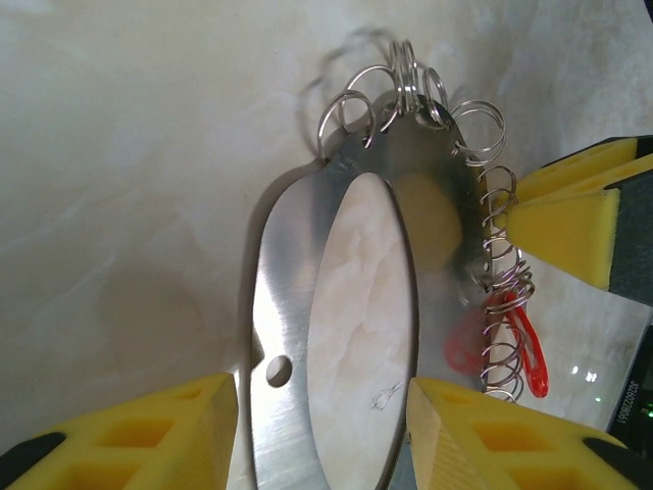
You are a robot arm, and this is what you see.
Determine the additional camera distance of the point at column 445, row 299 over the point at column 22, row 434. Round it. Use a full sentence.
Subtracting the depth of the point at column 22, row 434 from that of the point at column 445, row 299 gives 9 centimeters.
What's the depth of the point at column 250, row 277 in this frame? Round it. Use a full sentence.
The z-distance from the camera to the point at column 250, row 277 is 11 centimeters.
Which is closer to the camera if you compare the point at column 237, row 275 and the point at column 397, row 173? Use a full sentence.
Measured from the camera, the closer of the point at column 237, row 275 and the point at column 397, row 173 is the point at column 237, row 275.
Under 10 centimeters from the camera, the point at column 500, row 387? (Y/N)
N
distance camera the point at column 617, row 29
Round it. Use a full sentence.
Looking through the camera, the point at column 617, row 29 is about 29 centimeters away.
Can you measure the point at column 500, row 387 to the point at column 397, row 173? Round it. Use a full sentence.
A string stretched from the point at column 500, row 387 to the point at column 397, row 173 would measure 13 centimeters.
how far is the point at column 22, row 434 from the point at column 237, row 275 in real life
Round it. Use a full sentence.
The point at column 237, row 275 and the point at column 22, row 434 sit about 5 centimeters from each other.
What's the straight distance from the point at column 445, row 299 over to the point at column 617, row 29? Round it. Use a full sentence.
The point at column 617, row 29 lies at a distance from the point at column 445, row 299 of about 27 centimeters.
